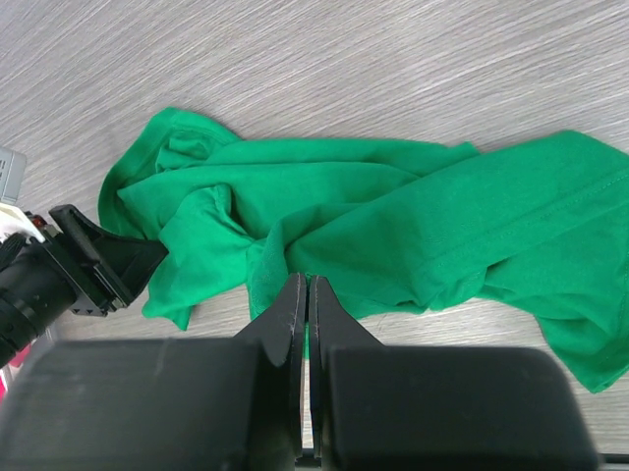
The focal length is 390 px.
[request] Find which of the spot at pixel x=128, y=172 and the spot at pixel x=486, y=257 lies farther from the camera.
a: the spot at pixel x=128, y=172
b: the spot at pixel x=486, y=257
[reply] a
[request] Distance from camera to the spot at pixel x=280, y=96: does it exceed 20 inches?
a: Yes
b: No
[reply] b
[request] What's the distance from my viewpoint to the spot at pixel x=268, y=198?
a: 5.8 inches
b: 12.8 inches
c: 28.0 inches
[reply] b
[request] Out of the spot at pixel x=199, y=341 and the spot at pixel x=124, y=33, which one is the farther away?
a: the spot at pixel x=124, y=33
b: the spot at pixel x=199, y=341
[reply] a
[request] Need depth of the spot at pixel x=63, y=284 from the camera.
a: 48.8 inches
b: 99.3 inches
c: 11.8 inches
d: 24.0 inches
[reply] c
